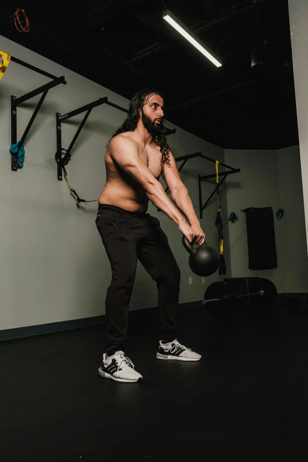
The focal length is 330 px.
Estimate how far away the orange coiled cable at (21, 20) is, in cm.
247.5
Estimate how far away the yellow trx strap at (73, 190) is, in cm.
303.7
